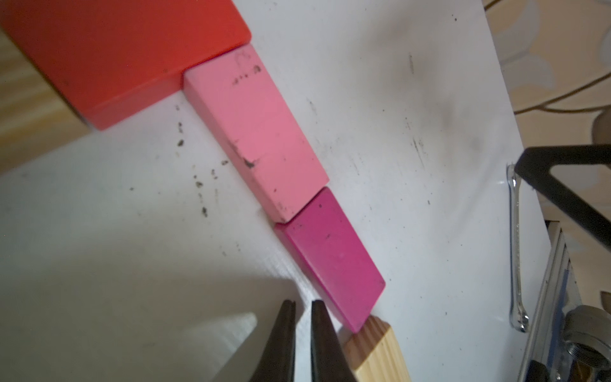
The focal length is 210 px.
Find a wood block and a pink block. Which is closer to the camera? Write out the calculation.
Wood block: pixel (372, 350), depth ≈ 10.5 cm
Pink block: pixel (234, 96), depth ≈ 7.9 cm
Comparison: 7.9 < 10.5
Answer: pink block
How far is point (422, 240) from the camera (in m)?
0.150
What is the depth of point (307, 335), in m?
0.101
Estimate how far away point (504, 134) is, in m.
0.238
